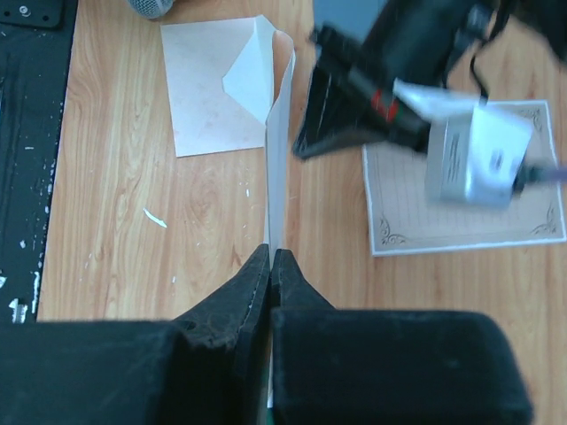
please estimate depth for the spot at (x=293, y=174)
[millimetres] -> 443 millimetres
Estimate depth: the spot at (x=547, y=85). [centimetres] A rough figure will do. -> 49 centimetres
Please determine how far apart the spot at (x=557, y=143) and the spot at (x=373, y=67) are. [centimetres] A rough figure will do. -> 41 centimetres
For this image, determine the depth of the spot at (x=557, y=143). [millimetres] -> 481 millimetres
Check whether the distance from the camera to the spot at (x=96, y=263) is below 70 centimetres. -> Yes
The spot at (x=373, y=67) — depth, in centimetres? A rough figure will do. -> 21 centimetres
